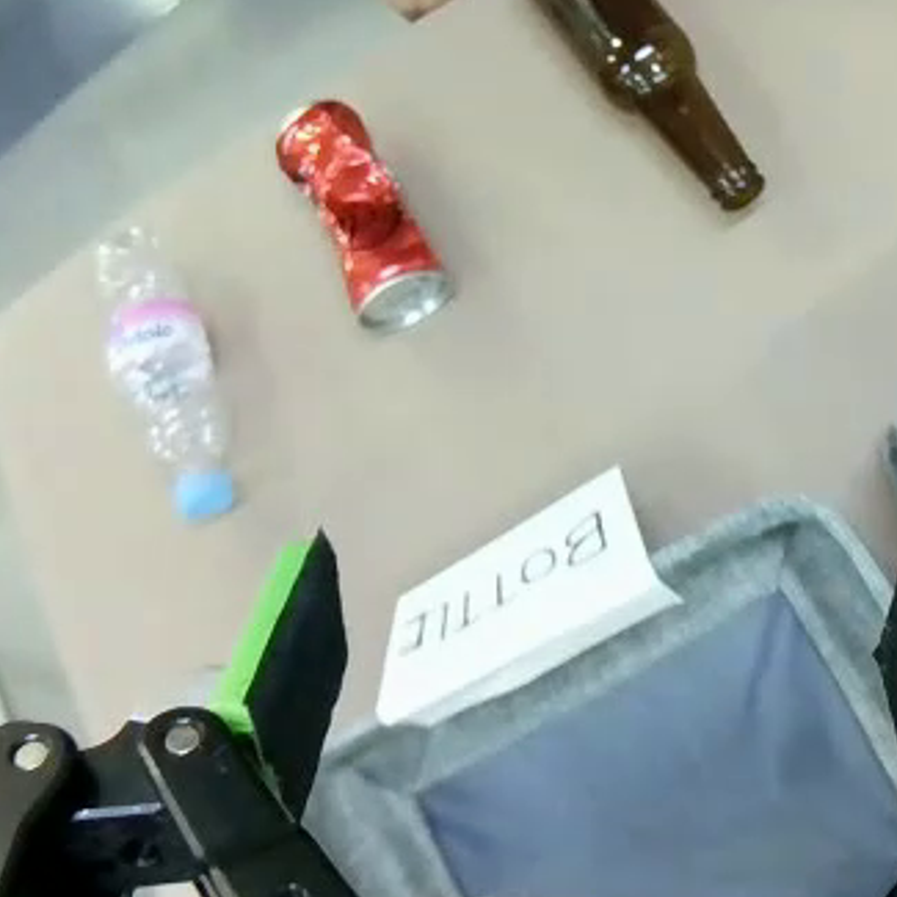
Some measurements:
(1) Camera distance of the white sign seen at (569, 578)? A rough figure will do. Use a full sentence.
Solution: In camera coordinates, the white sign seen at (569, 578) has a depth of 0.40 m.
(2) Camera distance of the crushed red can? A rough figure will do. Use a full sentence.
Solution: In camera coordinates, the crushed red can has a depth of 0.49 m.
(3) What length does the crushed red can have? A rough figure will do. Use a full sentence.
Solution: Judging from the image, the crushed red can is about 0.13 m long.
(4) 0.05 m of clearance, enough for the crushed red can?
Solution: Yes
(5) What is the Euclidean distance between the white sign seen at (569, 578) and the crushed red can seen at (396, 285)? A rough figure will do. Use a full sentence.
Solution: The white sign seen at (569, 578) and the crushed red can seen at (396, 285) sit about 0.17 m from each other.
